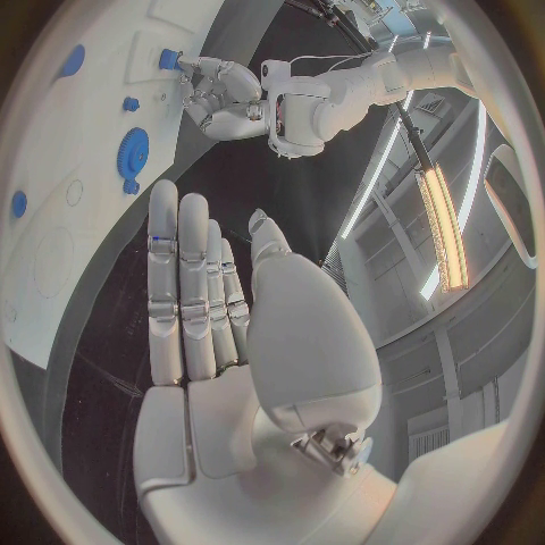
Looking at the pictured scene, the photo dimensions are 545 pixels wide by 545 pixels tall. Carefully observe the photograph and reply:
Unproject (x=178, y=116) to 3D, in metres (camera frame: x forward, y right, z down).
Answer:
(0.215, -0.176, -0.249)

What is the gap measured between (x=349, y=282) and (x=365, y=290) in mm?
500

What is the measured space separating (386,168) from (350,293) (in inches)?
97.98

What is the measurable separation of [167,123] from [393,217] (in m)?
2.755

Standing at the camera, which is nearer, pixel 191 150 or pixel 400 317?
pixel 191 150

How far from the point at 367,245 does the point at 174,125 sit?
3.391 metres

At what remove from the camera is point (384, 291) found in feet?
7.148

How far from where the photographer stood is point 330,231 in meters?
1.136

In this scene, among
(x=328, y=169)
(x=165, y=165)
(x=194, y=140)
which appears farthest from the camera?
(x=328, y=169)

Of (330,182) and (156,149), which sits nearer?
(156,149)

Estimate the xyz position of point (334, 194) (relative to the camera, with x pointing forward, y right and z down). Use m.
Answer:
(0.980, 0.484, -0.441)

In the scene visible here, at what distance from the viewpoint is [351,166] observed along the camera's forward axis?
87.5cm

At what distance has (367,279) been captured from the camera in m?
2.328

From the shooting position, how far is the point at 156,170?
0.236 m

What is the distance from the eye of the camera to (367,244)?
2.738 m

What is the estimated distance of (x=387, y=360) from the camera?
1552mm

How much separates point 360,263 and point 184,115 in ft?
9.462

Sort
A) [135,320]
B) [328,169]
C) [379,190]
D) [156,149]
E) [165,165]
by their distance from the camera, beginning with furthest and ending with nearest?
[379,190], [328,169], [135,320], [165,165], [156,149]

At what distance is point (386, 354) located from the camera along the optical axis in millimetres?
1571

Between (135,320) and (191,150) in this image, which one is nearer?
(191,150)

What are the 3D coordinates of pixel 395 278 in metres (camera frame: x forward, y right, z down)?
(2.056, 2.195, 0.095)

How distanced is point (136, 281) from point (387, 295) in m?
3.099

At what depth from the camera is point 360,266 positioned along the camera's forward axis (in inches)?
94.28
